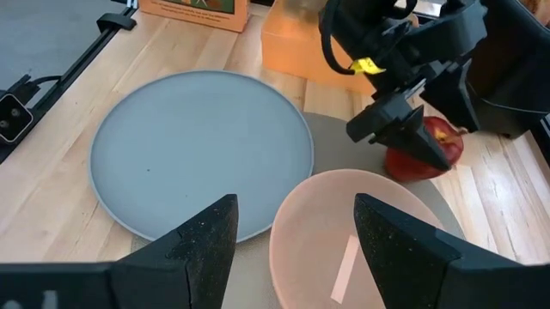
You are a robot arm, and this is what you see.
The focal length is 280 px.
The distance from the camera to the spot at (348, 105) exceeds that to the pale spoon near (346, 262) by 0.149 meters.
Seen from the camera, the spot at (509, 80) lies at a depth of 0.372 meters.
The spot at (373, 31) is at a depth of 0.274 meters.
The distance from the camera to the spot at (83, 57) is 0.425 meters.
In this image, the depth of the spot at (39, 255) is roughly 0.257 meters.
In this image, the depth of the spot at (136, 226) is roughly 0.279 meters.
